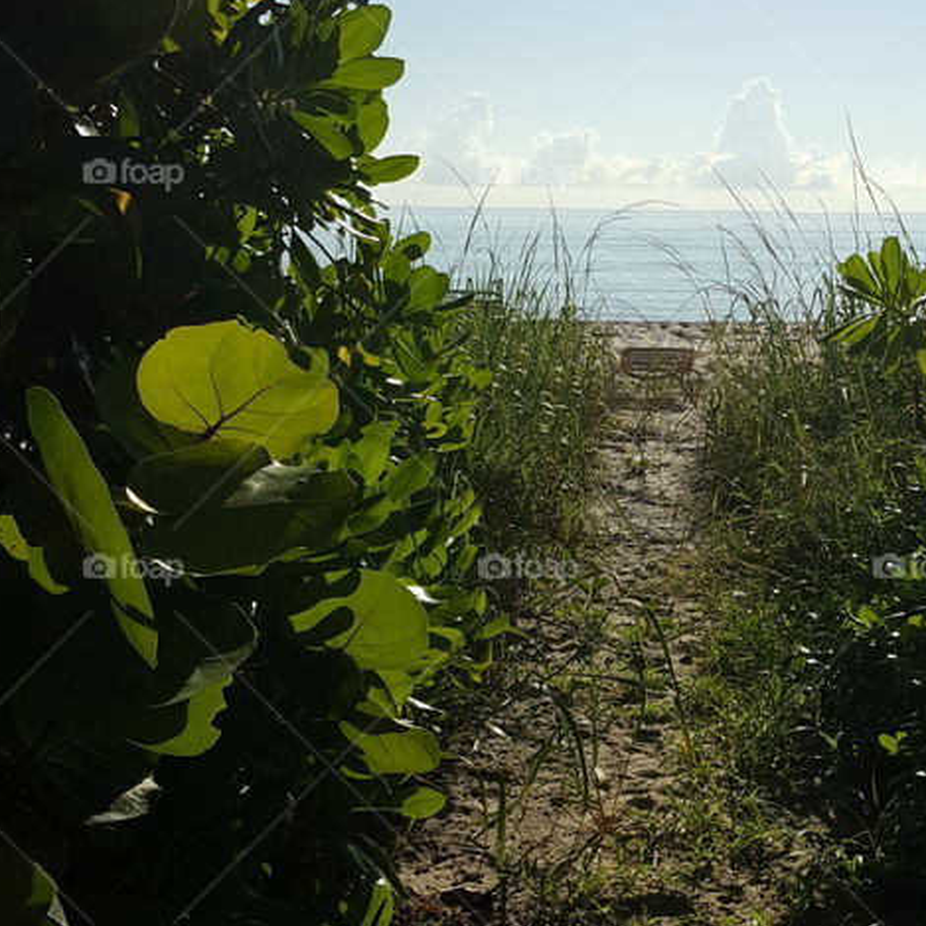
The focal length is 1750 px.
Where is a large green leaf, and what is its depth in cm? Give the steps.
Position in the image: (93, 518)
Opposite edges: (34, 389), (154, 660)
Size in pixels = sqrt((154 - 34)^2 + (660 - 389)^2) = 296 px
Actual size ≈ 17.1 cm
Depth = focal length * actual size / size in pixels = 1750 * 17.1 / 296 = 101.1 cm
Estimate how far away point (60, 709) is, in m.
1.063
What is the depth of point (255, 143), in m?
1.817
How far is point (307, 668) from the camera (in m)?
1.614
